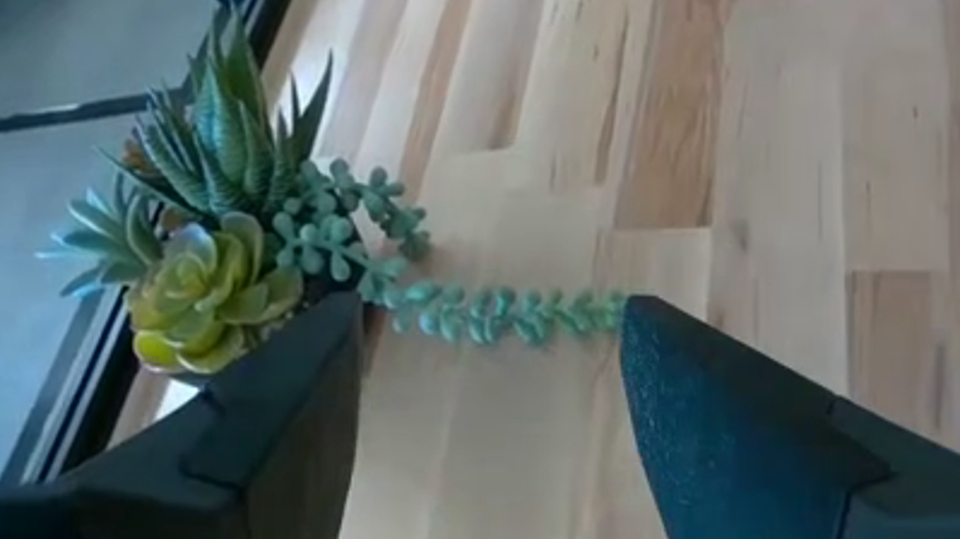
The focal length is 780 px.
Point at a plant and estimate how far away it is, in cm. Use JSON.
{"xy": [200, 304], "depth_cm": 28.0}
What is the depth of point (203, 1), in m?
2.603
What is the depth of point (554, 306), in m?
0.291
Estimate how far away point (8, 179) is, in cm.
255.9
